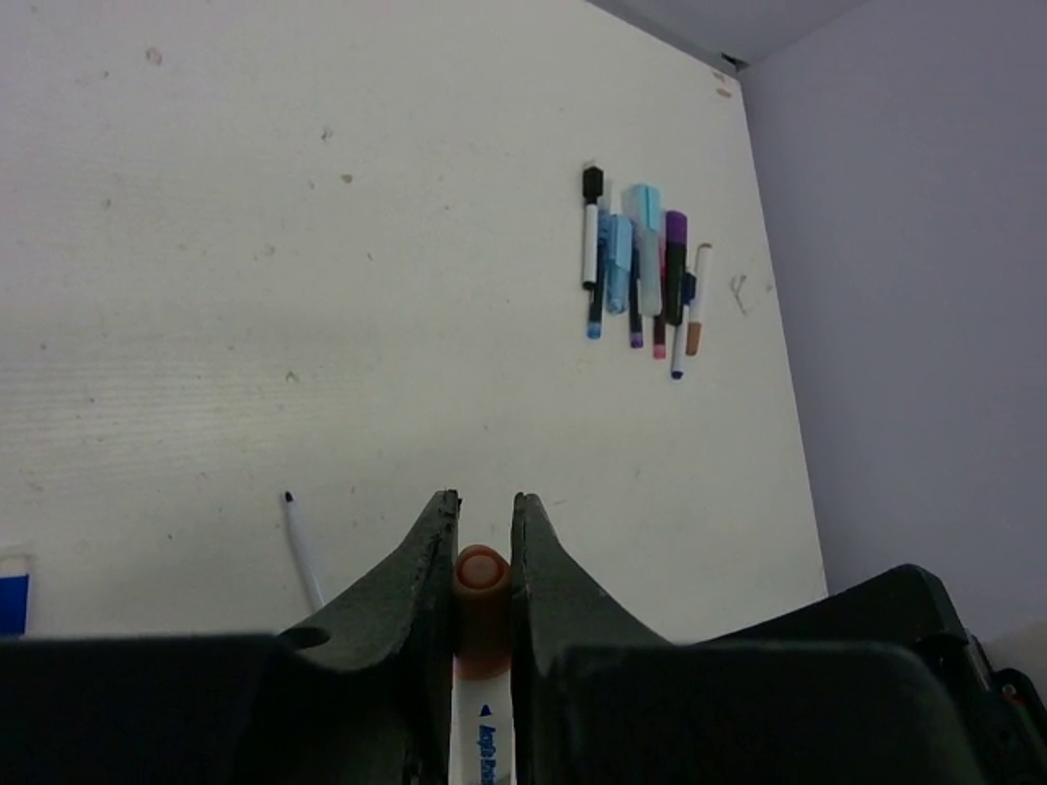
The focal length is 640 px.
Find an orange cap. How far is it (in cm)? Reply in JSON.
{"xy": [481, 571], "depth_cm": 11.4}
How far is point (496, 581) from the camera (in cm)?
11.3
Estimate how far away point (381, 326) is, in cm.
37.6
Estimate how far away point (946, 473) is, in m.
0.668
